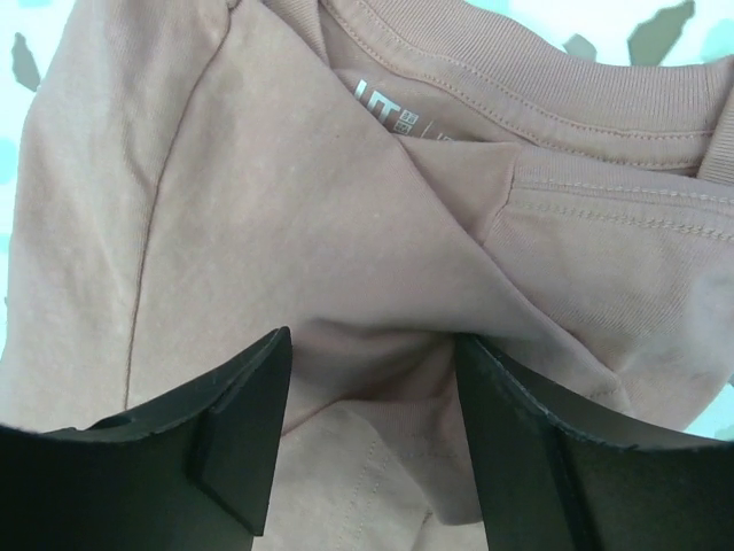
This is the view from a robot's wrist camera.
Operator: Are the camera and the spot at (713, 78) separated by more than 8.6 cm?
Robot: yes
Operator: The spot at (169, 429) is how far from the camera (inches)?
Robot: 2.5 in
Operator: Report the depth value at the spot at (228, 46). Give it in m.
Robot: 0.138 m
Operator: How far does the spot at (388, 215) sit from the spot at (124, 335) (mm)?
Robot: 116 mm
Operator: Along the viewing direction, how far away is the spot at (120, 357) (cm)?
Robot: 17.6 cm
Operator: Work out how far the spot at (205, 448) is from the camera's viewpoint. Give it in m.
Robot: 0.075 m
